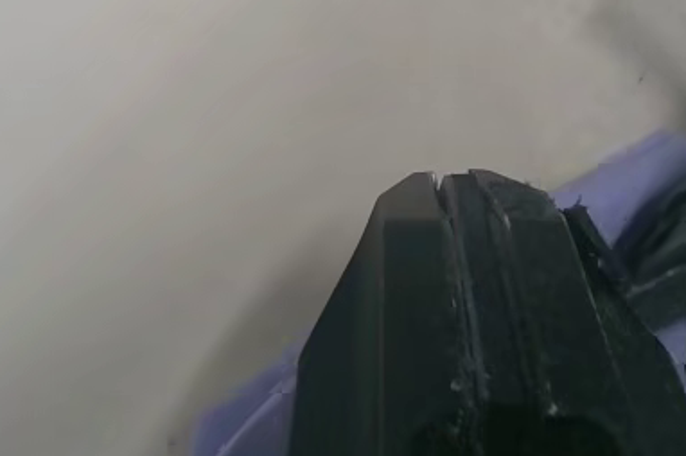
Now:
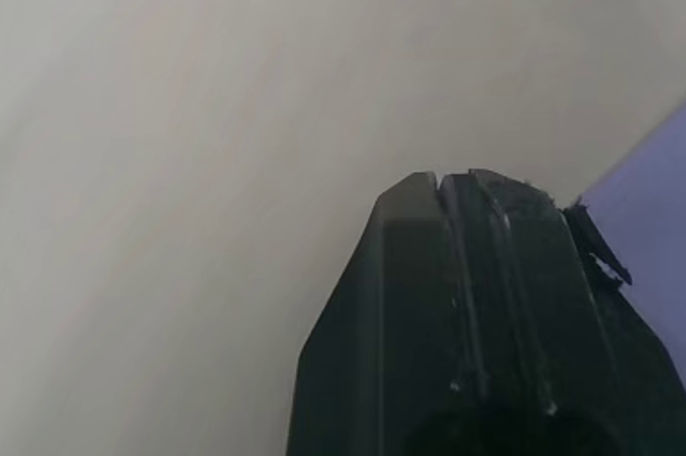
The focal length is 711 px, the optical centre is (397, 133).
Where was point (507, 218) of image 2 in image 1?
on the gripper
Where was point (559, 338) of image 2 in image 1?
on the gripper
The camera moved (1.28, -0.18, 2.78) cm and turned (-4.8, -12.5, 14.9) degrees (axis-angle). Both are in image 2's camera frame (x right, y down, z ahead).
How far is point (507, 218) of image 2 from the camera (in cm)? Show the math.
In image 1: it moves with the camera, so can't triangulate
Depth by eye ≈ 7.2 cm
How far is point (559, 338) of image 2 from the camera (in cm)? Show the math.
In image 1: it moves with the camera, so can't triangulate
Depth by eye ≈ 6.0 cm
